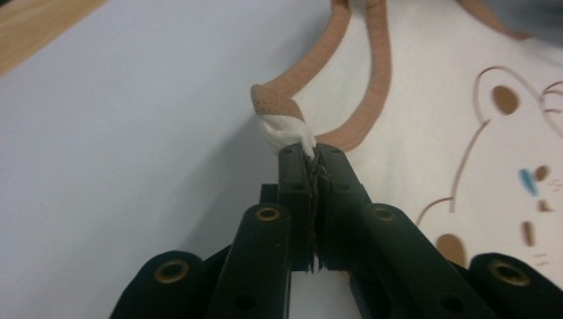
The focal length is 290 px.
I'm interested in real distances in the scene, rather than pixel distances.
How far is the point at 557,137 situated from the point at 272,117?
0.204 metres

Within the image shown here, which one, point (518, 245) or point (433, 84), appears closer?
point (518, 245)

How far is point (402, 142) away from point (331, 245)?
0.118 m

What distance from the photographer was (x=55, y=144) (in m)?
0.179

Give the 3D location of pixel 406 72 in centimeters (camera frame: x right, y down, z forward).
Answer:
(8.2, -5.7, 18.7)

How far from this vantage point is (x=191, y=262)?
0.061 m

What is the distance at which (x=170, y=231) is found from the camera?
0.159 meters

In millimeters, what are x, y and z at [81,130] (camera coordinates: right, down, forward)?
(-128, -19, 183)

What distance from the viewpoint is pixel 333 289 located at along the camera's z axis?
15.0 centimetres

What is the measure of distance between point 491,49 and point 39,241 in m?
0.321

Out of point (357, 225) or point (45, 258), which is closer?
point (357, 225)

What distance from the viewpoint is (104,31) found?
0.719 ft

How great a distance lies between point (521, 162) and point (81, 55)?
0.311 m

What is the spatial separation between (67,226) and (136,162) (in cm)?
4.9

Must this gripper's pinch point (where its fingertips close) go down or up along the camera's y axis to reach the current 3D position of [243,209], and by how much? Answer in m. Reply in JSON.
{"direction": "down", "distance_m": 0.021}

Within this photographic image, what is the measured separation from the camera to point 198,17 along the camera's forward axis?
0.230 meters

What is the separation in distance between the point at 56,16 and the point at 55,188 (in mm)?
184

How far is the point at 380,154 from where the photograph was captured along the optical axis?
16.8 centimetres

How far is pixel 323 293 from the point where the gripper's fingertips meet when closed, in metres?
0.072

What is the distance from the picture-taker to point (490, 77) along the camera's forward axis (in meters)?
0.206

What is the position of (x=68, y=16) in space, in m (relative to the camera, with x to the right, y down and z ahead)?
(-0.192, -0.129, 0.257)

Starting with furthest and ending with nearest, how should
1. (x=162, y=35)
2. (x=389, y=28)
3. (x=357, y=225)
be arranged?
1. (x=162, y=35)
2. (x=389, y=28)
3. (x=357, y=225)

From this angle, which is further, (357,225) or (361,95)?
(361,95)

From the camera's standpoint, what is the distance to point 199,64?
0.688ft

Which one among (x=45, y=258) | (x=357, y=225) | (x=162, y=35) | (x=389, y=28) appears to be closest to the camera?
(x=357, y=225)

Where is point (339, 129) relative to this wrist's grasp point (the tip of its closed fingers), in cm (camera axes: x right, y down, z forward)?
(2.3, -2.4, 4.8)

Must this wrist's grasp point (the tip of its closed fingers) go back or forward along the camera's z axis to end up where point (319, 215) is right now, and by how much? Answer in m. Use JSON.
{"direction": "back", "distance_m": 0.028}
